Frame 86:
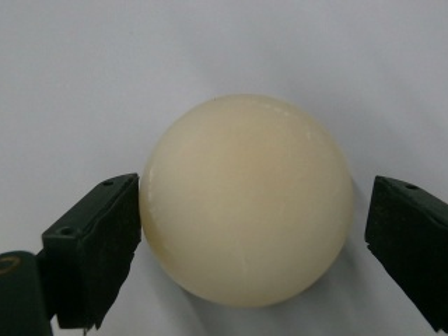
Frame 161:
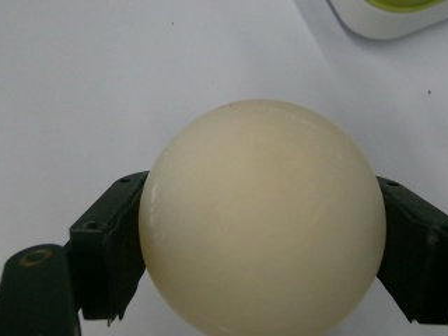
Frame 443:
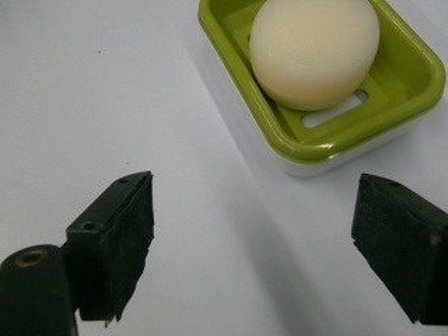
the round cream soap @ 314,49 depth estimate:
14.5 cm.
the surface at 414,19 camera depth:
19.9 cm.
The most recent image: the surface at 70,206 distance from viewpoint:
18.7 cm.
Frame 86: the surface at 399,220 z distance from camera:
7.8 cm.
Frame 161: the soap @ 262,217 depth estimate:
7.0 cm.
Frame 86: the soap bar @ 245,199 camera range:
9.0 cm.
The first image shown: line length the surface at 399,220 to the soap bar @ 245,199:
4.1 cm.
